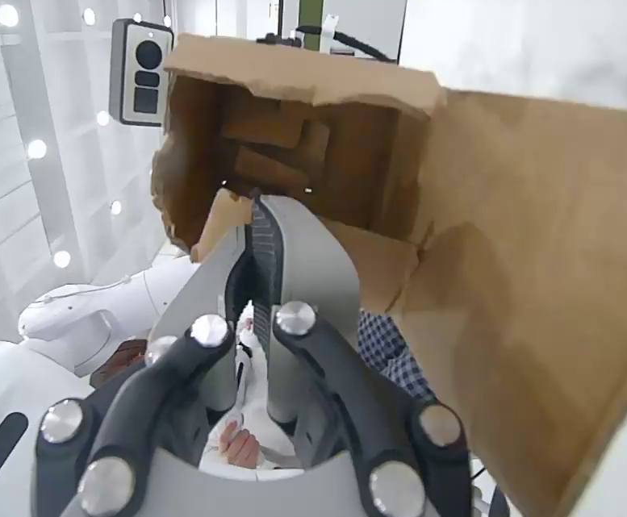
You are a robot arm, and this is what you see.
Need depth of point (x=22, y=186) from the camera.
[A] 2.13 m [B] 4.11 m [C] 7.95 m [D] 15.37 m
B
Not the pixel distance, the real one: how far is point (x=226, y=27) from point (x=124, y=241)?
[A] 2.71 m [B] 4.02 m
B
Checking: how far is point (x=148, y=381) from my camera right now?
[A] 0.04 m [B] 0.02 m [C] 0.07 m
C
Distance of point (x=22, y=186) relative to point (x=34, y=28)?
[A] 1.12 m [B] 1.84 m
B
